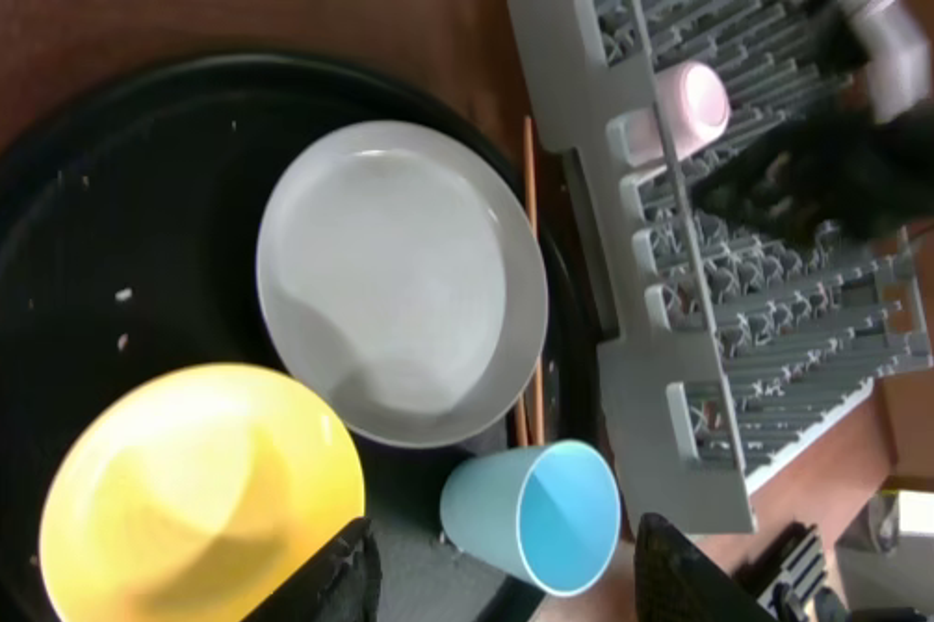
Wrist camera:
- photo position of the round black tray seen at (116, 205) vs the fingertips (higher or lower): higher
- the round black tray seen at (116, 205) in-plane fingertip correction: 17.7 centimetres left / 0.7 centimetres up
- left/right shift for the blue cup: 3.2 centimetres right
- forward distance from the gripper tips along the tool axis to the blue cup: 19.5 centimetres
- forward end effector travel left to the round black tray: 19.5 centimetres
